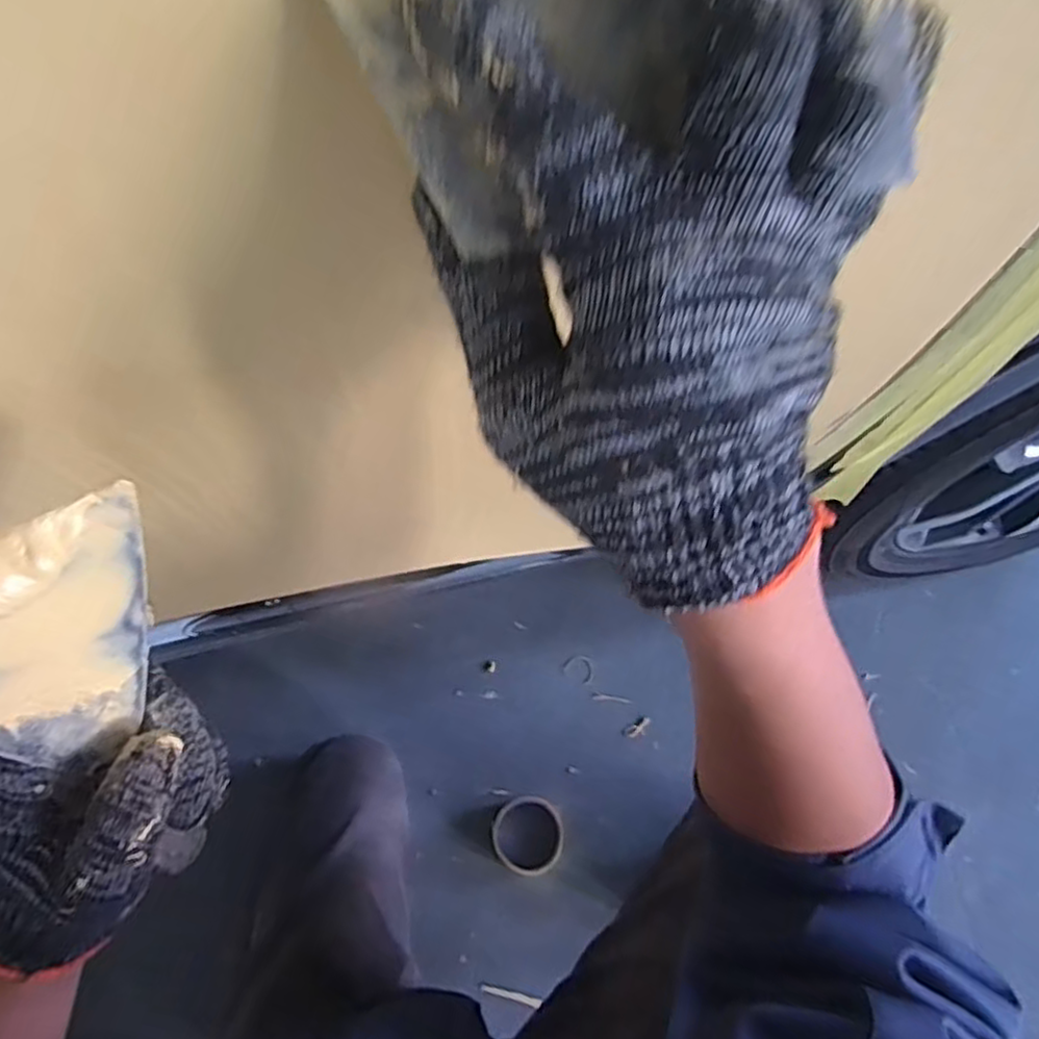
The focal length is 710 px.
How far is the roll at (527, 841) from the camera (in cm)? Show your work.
Edges: (527, 795), (527, 877)
Physical span ≈ 9.9 cm
Span in the image = 877 - 795 = 82 px
Depth = focal length × physical span / span in the image = 710 × 9.9 / 82 = 85.7 cm
